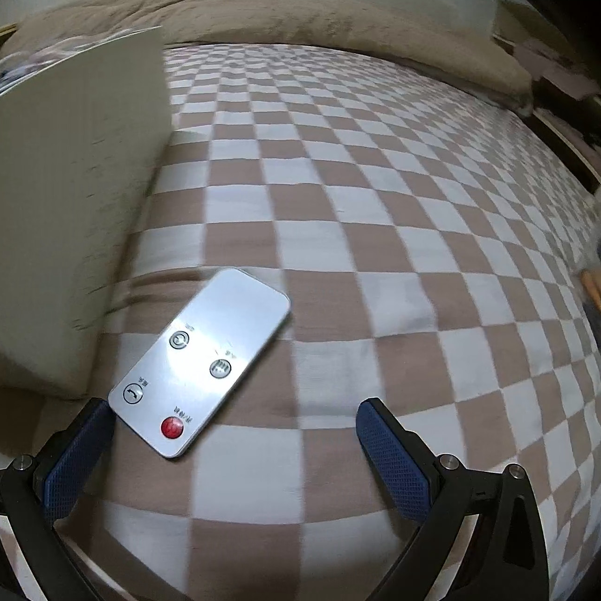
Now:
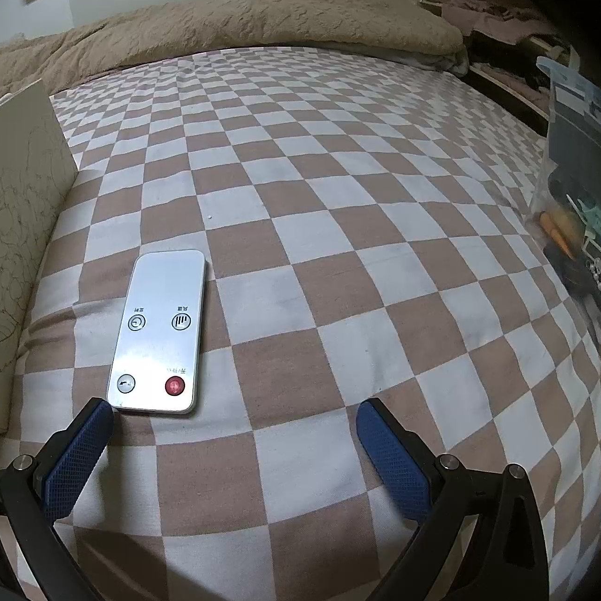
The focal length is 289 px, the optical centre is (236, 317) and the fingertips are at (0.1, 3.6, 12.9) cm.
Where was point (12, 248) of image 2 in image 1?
[113, 190]
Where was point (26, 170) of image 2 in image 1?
[125, 114]
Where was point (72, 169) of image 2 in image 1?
[170, 127]
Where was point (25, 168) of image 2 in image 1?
[125, 112]
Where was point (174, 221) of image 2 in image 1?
[303, 208]
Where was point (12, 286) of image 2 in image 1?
[113, 230]
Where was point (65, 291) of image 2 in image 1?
[182, 248]
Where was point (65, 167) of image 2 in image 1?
[166, 122]
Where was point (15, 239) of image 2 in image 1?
[115, 182]
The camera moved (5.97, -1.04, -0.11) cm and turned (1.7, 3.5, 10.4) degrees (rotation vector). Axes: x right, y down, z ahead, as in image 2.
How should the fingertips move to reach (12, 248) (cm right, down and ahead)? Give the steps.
Match in image 1: (113, 190)
Lens distortion: too large to triangulate
Depth ≈ 14.2 cm
Right of the camera ≈ -14.7 cm
Down from the camera ≈ -4.5 cm
From the fingertips = (right, down, depth) - fingertips = (-14.7, -4.5, 14.2) - (0.1, 3.6, 12.9) = (-14.8, -8.1, 1.3) cm
Between the fingers? no
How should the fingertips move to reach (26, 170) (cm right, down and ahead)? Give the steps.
Match in image 1: (125, 114)
Lens distortion: too large to triangulate
Depth ≈ 14.9 cm
Right of the camera ≈ -15.5 cm
Down from the camera ≈ -10.9 cm
From the fingertips = (right, down, depth) - fingertips = (-15.5, -10.9, 14.9) - (0.1, 3.6, 12.9) = (-15.6, -14.5, 2.0) cm
Between the fingers? no
